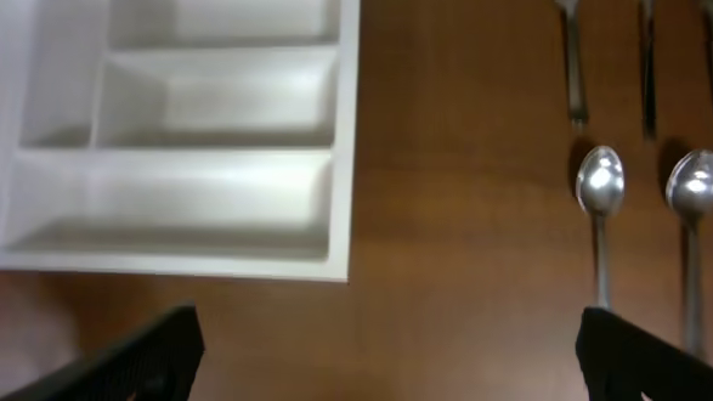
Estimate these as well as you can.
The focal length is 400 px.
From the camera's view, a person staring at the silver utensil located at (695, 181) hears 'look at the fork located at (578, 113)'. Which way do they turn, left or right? Left
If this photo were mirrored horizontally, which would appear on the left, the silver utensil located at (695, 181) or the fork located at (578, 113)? The silver utensil
